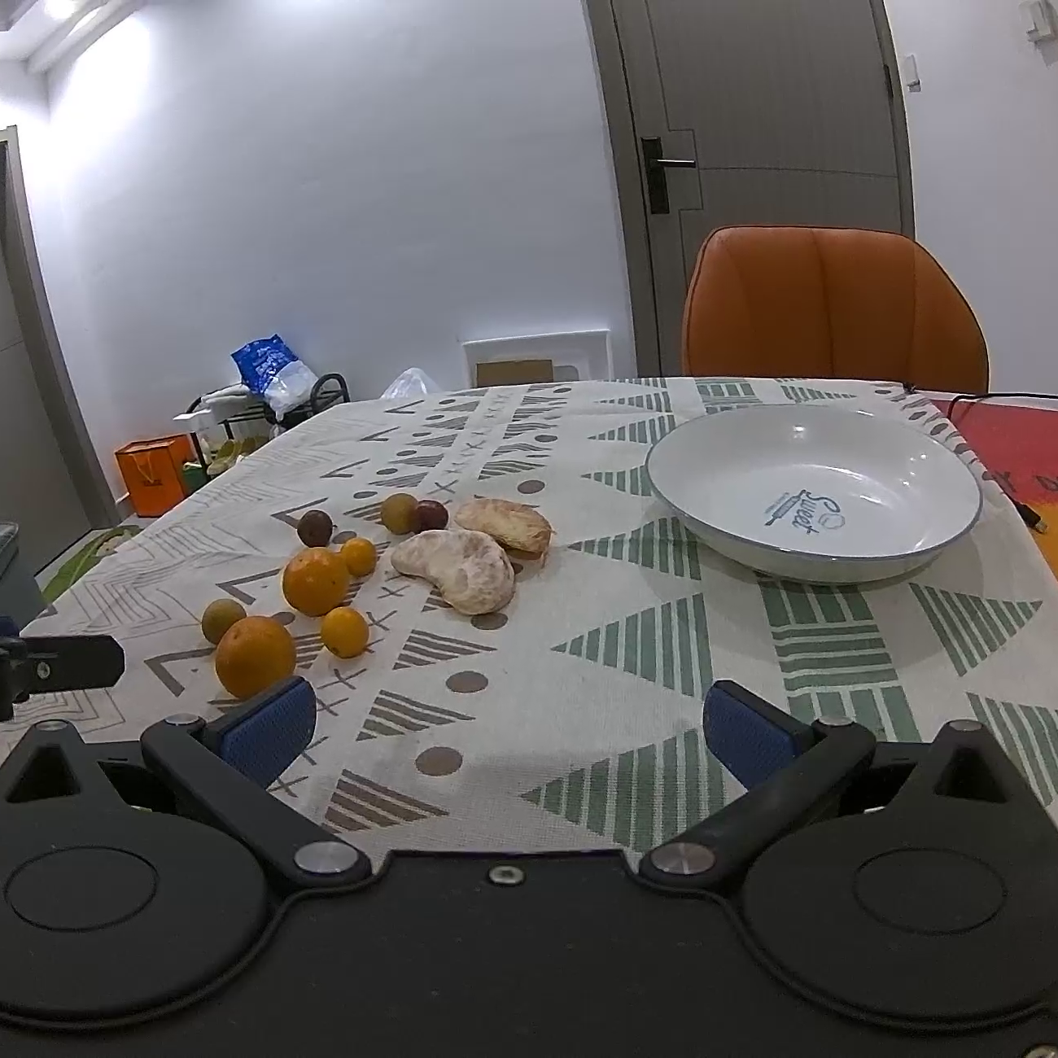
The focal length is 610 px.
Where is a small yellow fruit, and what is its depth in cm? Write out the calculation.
Pixel: (342, 626)
Edges: (327, 614), (363, 650)
Apparent size = √((363 - 327)² + (650 - 614)²) = 51 px
Physical size ≈ 2.6 cm
Distance from the camera = focal length · physical size / apparent size = 610 · 2.6 / 51 = 31.1 cm
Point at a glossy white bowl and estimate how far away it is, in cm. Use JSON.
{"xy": [821, 494], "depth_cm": 35.7}
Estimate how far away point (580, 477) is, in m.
0.42
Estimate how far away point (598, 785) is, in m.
0.21
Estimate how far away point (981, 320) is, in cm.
104.6
